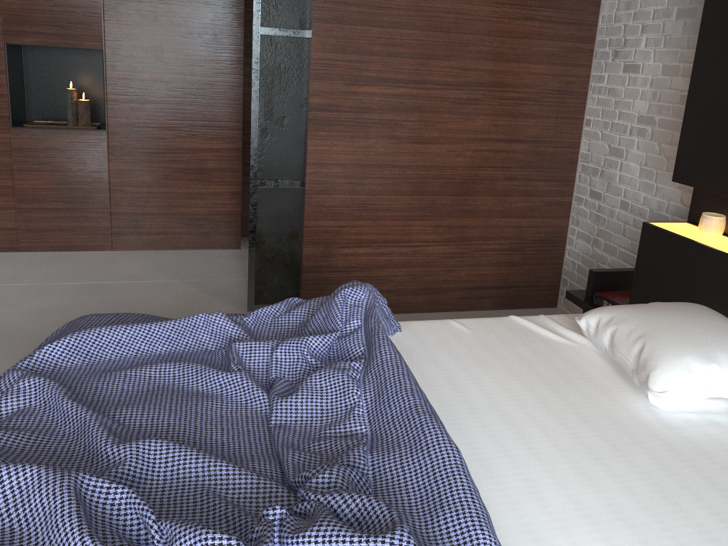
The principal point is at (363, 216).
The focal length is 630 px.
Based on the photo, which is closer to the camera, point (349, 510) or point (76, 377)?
point (349, 510)

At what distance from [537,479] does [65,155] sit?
356 centimetres

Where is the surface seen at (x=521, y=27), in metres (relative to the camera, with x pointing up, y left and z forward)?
(0.97, -0.80, 3.20)

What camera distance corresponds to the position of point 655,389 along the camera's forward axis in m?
1.68

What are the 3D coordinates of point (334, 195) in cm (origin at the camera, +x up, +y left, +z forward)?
(11, 15, 318)

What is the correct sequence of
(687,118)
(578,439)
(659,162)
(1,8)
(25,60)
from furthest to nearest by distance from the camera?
(25,60)
(1,8)
(659,162)
(687,118)
(578,439)

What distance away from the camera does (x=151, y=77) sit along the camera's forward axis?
3.97 metres

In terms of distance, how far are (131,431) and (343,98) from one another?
2.06 metres

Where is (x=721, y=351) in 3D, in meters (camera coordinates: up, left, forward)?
(-0.38, -1.00, 1.76)

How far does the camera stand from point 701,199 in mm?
2525

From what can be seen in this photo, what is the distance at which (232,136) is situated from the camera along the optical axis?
13.7 feet

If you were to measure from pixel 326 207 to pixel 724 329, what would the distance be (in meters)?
1.87

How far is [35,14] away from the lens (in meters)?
3.74

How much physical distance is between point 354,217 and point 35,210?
2185 millimetres

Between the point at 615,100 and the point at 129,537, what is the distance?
293cm

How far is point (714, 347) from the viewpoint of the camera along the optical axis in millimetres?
1770

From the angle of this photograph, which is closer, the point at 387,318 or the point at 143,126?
the point at 387,318

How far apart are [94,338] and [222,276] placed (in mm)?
2190

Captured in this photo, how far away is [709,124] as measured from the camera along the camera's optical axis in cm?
234

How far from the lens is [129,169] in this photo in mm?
4081

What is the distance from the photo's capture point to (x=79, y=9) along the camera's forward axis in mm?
3782

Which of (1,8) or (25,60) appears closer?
(1,8)

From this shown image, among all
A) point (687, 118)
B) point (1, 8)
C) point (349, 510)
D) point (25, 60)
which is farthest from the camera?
point (25, 60)
